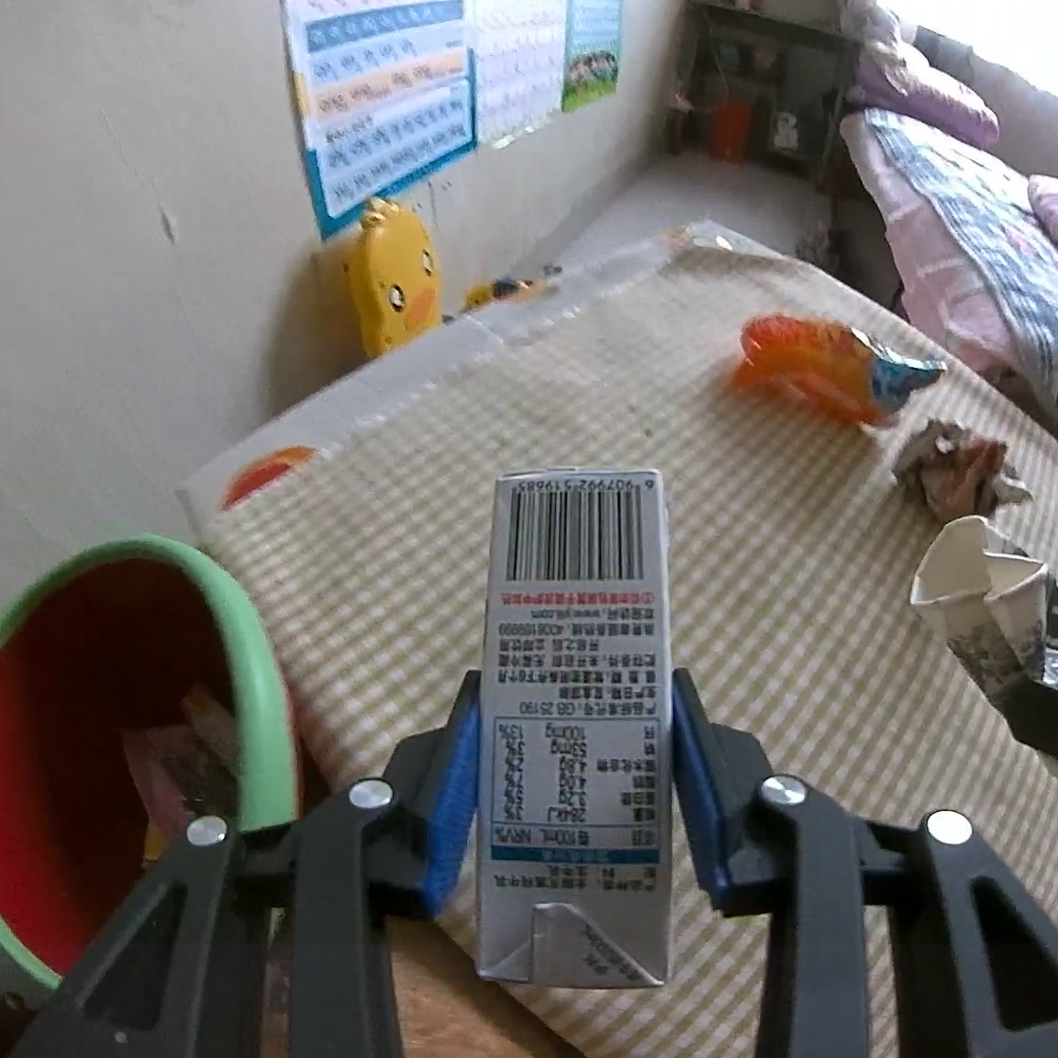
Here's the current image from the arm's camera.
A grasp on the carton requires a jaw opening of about 3.7cm.
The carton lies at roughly 10.7cm from the camera.
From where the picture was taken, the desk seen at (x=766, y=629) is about 25.7cm away.
